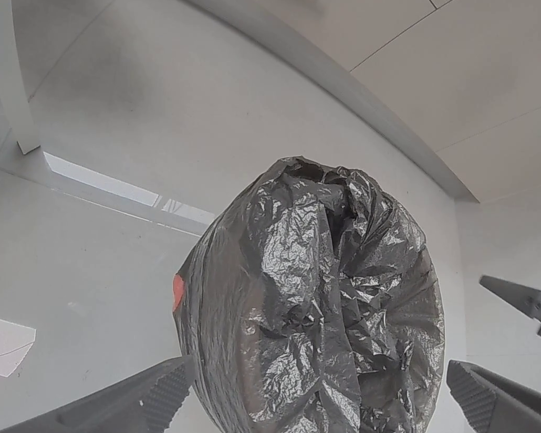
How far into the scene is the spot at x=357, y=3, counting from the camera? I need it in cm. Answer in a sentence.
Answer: From the viewpoint of this photo, the spot at x=357, y=3 is 41.2 centimetres away.
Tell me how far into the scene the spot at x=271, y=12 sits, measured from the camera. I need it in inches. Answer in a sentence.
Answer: The camera sees the spot at x=271, y=12 at a depth of 18.0 inches.
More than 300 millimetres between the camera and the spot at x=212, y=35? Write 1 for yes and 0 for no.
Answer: 1
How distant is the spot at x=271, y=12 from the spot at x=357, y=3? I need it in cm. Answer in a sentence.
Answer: In the real scene, the spot at x=357, y=3 and the spot at x=271, y=12 are separated by 16.1 centimetres, point to point.
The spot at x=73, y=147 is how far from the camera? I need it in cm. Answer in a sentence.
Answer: From the lens, the spot at x=73, y=147 is about 33.2 centimetres away.
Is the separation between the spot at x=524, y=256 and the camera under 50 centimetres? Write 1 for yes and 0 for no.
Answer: 0
